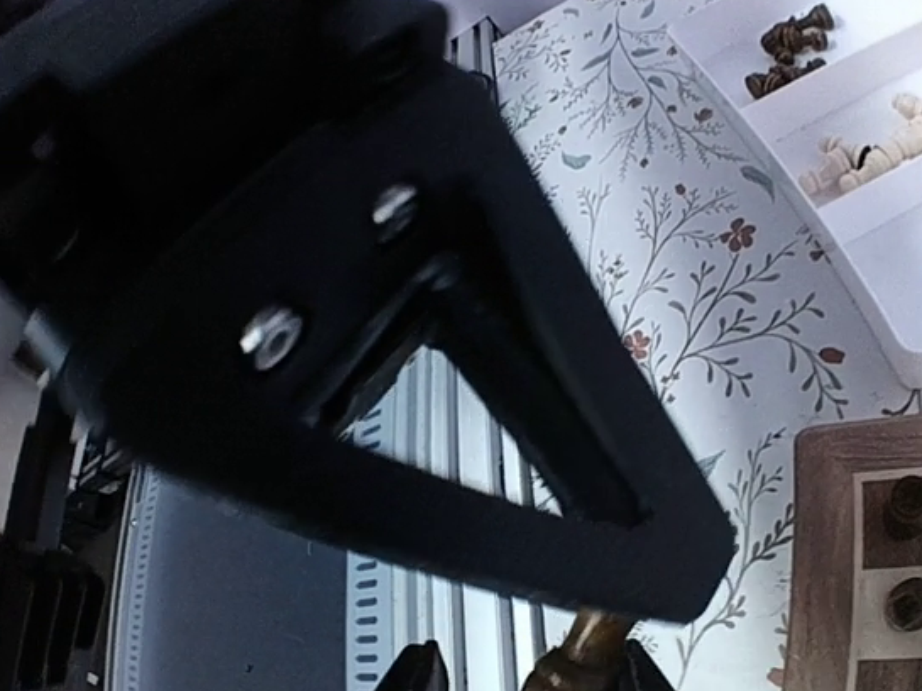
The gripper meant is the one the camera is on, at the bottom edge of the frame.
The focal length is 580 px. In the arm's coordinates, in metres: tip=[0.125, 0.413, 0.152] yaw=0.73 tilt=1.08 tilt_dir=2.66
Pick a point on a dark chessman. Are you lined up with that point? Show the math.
Dark chessman: pixel (574, 671)
Where the gripper would land if lowered vertically: (721, 656)
Gap right in the image ≈ 0.017 m (measured in the arm's xy plane; from this camera angle, the point appears left of the landing spot)
Gap up in the image ≈ -0.002 m
Image right, in the arm's axes = (cos(yaw), sin(yaw)) = (cos(0.73), sin(0.73)) = (0.745, 0.667)
Image up, in the arm's axes = (-sin(yaw), cos(yaw)) = (-0.667, 0.745)
Move = gap right × image right + gap up × image up = 0.017 × (0.745, 0.667) + (-0.002) × (-0.667, 0.745) = (0.014, 0.010) m
Target = tip + move = (0.125, 0.413) + (0.014, 0.010) = (0.139, 0.423) m
Distance to move = √(0.014² + 0.010²) = 0.017 m
Lined up (within 0.02 m)? 0.017 < 0.02, so yes
